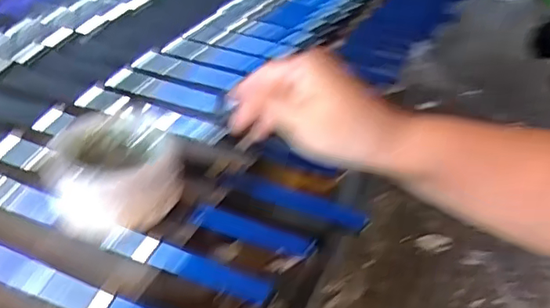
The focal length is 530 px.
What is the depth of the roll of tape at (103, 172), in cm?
37.3
